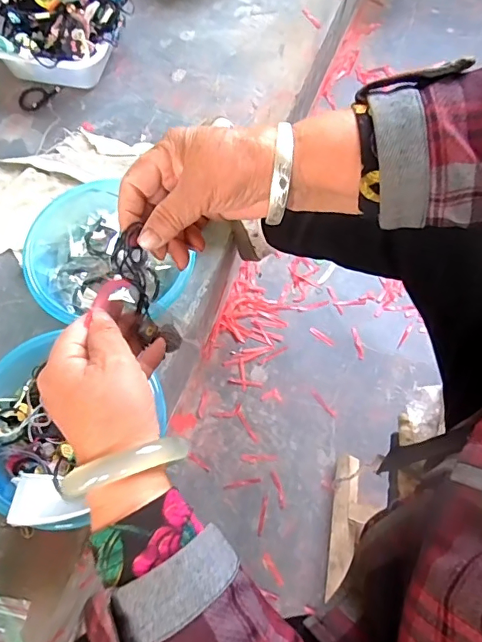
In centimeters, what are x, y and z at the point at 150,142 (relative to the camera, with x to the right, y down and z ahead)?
(-15.6, -30.4, 78.6)

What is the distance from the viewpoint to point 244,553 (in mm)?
729

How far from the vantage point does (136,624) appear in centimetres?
22.8

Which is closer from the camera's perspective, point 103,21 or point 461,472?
point 461,472

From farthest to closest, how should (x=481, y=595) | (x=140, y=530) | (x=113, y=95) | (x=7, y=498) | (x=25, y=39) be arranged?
(x=113, y=95)
(x=25, y=39)
(x=7, y=498)
(x=140, y=530)
(x=481, y=595)

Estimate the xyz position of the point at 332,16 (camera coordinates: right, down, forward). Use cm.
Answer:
(17.4, -59.2, 91.6)

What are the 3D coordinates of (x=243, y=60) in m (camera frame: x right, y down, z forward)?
(0.003, -0.494, 0.885)

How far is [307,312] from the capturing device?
886mm

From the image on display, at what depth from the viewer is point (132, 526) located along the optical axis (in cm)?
23.7

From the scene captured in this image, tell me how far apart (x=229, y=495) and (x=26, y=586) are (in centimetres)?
32.4

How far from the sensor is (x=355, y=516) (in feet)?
2.396

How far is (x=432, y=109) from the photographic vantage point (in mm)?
279

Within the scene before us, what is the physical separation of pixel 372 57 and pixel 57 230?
3.092ft

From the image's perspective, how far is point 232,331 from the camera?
863 mm

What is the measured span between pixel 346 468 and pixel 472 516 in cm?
53.4

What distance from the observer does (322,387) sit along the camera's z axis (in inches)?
33.05

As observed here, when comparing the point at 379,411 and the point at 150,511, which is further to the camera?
the point at 379,411

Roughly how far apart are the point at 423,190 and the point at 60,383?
24.5cm

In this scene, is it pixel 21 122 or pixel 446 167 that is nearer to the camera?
pixel 446 167

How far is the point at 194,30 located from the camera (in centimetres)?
90.3

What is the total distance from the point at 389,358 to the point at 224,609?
0.676 metres

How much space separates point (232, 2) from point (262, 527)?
99.4cm

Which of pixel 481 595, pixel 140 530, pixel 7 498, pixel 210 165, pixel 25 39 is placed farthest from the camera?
pixel 25 39
